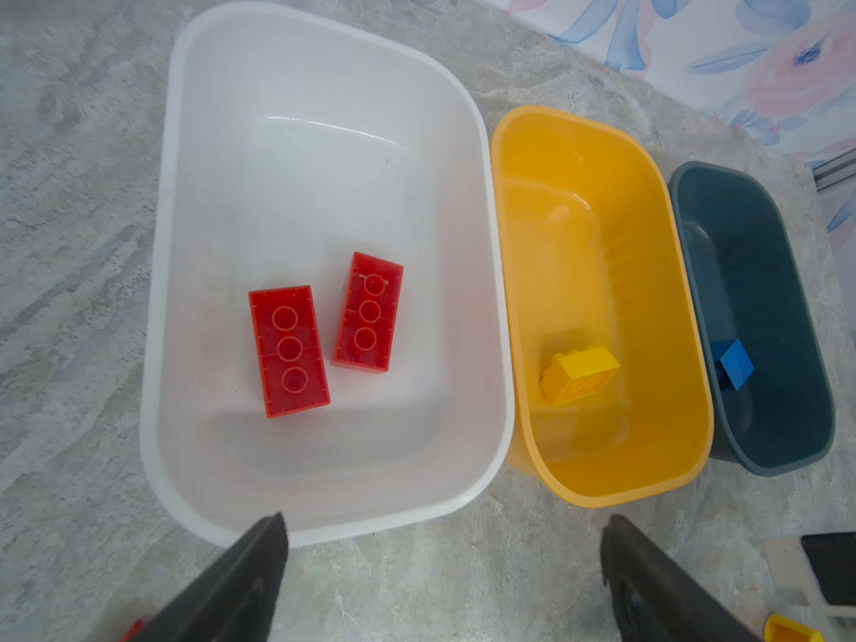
Query: To grab the yellow brick at [580, 372], should the gripper head left or right in the camera's view?
Result: Right
Query: If the yellow brick at [580, 372] were pushed a little toward the right edge of the frame, would it get farther from the centre?
Result: Yes
